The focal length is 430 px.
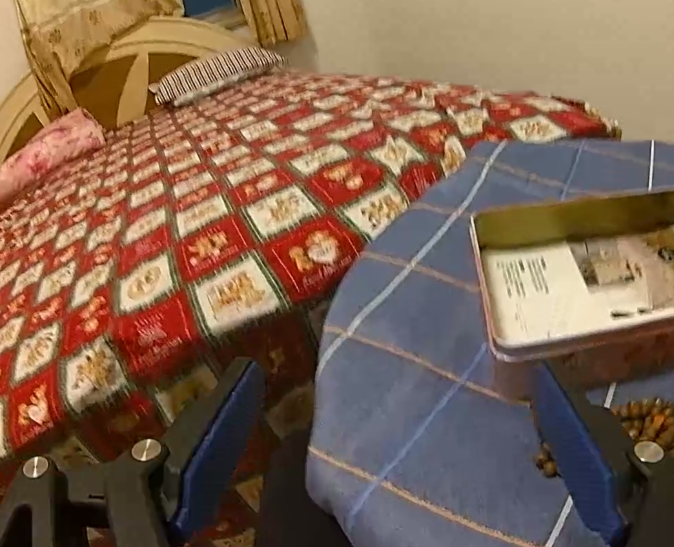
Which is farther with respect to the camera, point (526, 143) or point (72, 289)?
point (72, 289)

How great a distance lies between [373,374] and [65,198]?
116.6cm

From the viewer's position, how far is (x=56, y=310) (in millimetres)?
497

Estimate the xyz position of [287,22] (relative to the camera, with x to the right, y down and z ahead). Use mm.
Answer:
(-310, -1357, 2019)

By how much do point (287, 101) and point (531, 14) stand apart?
42.66 inches

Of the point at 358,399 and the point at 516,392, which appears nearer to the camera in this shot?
the point at 516,392

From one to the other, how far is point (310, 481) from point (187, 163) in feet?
2.613

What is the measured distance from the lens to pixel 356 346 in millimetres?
297

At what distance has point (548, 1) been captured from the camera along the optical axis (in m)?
1.230

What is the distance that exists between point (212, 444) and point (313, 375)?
0.393m

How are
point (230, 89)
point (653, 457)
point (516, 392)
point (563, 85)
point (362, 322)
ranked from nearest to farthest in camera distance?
1. point (653, 457)
2. point (516, 392)
3. point (362, 322)
4. point (563, 85)
5. point (230, 89)

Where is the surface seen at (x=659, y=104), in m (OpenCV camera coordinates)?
(1.107, -0.588, 1.074)

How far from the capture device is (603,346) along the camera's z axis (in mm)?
202

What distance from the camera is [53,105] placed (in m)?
1.639

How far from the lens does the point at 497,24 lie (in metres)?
1.512

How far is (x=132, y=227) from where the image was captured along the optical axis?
0.640 meters

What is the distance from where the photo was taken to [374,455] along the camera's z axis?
21.9 cm

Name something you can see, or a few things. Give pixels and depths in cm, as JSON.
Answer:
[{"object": "open tin", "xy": [632, 348], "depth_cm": 19.9}]
